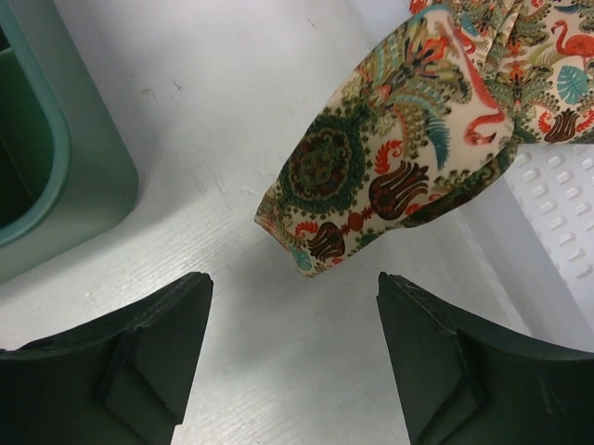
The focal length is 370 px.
Query: Which way must the camera pan, left or right, for the green tray at 69,178 to arrive at the middle of the frame?
Result: left
Query: After mirroring the image top-to-bottom, is the fabric at 475,79 on the right or left side?
Result: right
